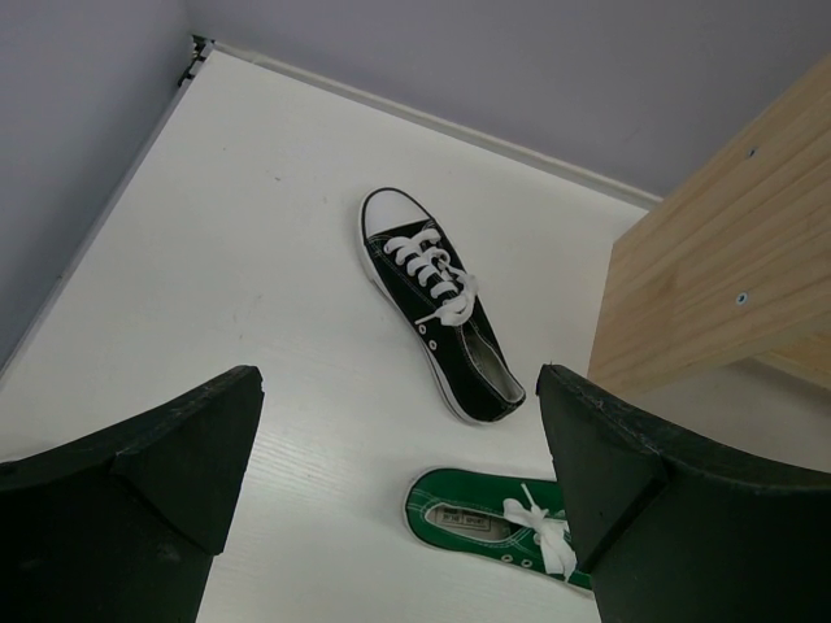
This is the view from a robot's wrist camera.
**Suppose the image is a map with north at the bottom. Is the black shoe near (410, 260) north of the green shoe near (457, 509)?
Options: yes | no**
no

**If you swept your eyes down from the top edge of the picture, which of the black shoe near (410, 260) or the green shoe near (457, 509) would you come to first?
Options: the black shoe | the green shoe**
the black shoe

